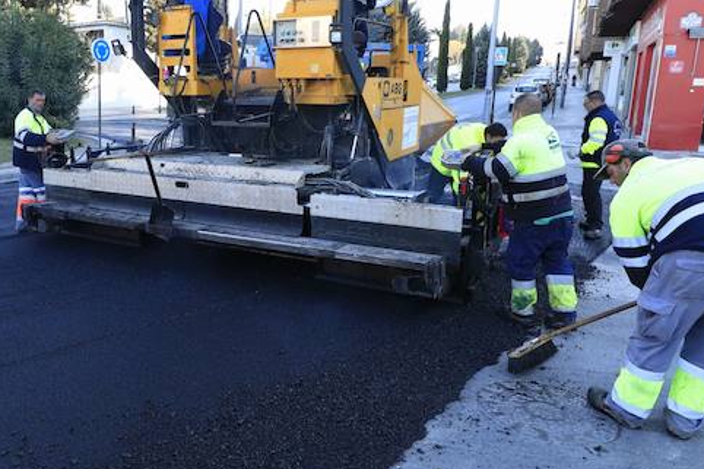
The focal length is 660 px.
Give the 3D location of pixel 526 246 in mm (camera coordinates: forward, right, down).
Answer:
(4585, 1098, 66)

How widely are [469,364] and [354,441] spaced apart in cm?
118

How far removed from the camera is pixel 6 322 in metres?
4.07

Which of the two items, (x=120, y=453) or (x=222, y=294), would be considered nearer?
(x=120, y=453)

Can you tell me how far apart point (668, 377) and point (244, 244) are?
8.82ft

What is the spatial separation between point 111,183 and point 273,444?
3.32 metres

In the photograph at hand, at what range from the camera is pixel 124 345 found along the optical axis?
3.87m

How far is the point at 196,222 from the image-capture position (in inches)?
203

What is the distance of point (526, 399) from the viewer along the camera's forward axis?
3.68 meters

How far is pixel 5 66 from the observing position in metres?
14.8

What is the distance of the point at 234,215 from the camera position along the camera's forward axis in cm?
501

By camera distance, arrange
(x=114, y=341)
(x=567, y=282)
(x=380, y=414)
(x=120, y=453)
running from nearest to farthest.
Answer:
1. (x=120, y=453)
2. (x=380, y=414)
3. (x=114, y=341)
4. (x=567, y=282)

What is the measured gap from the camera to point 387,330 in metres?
4.40

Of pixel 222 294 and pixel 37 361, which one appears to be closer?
pixel 37 361

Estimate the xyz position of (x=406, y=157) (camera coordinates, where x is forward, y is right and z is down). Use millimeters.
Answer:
(6314, 477, -727)

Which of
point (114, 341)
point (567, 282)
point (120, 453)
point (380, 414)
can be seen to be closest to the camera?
point (120, 453)

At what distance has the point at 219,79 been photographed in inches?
240

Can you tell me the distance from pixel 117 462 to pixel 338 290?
260cm

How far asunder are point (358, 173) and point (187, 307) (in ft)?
5.83

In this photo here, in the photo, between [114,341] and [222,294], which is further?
[222,294]

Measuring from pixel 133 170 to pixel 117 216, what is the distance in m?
0.45

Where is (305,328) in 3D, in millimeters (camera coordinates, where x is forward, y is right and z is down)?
(4344, -315, 602)

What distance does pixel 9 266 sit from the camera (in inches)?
207
